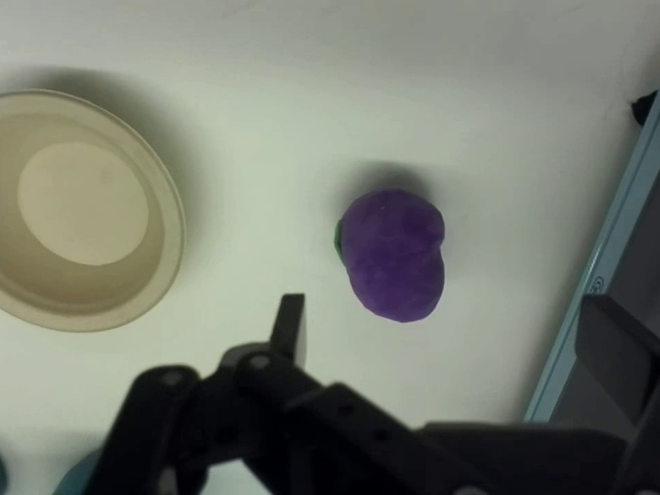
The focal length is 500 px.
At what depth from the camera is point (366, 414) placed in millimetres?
91

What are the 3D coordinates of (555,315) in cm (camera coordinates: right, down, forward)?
(17.0, 5.2, 37.6)

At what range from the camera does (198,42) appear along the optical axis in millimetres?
313

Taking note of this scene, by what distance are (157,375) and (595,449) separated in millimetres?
86

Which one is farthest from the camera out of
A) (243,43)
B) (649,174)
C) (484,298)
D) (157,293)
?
(484,298)

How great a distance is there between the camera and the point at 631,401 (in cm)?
12.9

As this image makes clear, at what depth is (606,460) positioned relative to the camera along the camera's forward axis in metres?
0.086

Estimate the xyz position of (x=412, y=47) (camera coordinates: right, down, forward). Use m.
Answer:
(0.051, -0.123, 0.310)

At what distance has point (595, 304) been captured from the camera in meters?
0.146

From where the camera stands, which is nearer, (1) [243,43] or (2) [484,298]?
(1) [243,43]

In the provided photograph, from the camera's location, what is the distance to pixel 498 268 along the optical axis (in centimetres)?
36.3

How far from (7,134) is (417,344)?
0.313m

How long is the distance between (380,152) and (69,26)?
20.5 centimetres

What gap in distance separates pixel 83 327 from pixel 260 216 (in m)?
0.141

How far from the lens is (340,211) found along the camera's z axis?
1.147ft

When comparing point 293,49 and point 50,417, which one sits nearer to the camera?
point 293,49

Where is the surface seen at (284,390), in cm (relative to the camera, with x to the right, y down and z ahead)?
(-0.9, 3.0, 10.4)

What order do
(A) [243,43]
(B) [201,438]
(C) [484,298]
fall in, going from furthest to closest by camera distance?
(C) [484,298], (A) [243,43], (B) [201,438]

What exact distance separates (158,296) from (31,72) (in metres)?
0.161

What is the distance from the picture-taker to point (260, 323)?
1.261ft

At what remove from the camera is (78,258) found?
1.203 ft

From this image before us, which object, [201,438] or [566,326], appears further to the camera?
[566,326]
